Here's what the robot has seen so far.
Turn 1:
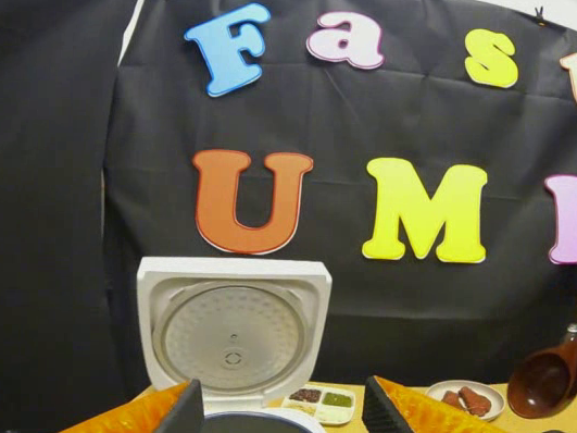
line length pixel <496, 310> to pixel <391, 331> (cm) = 30.4
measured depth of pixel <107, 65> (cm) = 80.6
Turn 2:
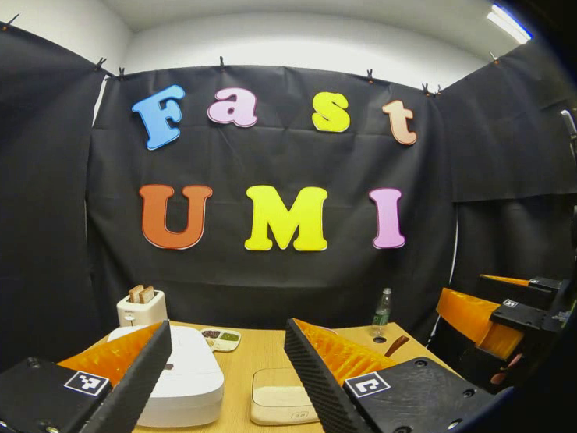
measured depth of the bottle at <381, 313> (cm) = 79.9
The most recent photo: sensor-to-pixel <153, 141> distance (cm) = 92.5
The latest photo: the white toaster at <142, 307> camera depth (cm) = 62.9
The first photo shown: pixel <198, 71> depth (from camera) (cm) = 90.8
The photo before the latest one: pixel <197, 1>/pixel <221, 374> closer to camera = pixel <221, 374>
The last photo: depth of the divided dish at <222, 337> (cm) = 75.4
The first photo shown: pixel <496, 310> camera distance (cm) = 78.4
